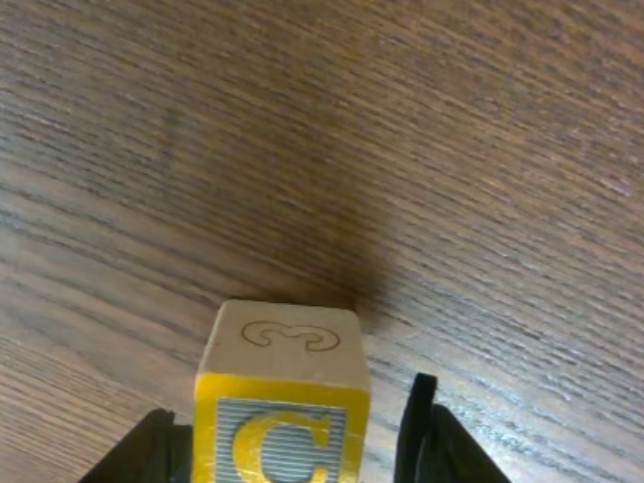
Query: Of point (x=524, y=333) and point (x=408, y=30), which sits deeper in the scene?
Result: point (x=524, y=333)
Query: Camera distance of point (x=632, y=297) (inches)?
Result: 4 in
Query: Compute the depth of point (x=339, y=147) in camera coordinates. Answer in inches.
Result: 4 in
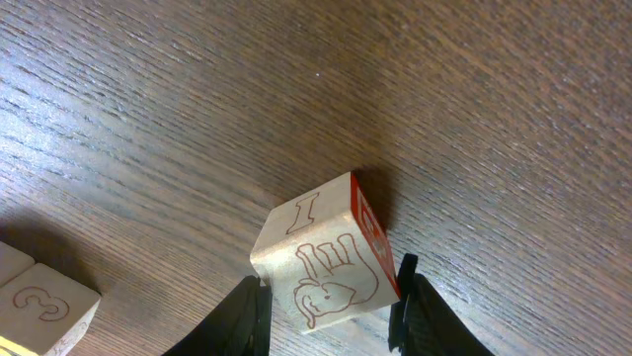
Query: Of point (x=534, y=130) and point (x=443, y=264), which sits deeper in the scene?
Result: point (x=443, y=264)
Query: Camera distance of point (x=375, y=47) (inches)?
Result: 4 in
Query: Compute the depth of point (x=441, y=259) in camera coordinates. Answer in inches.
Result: 4 in
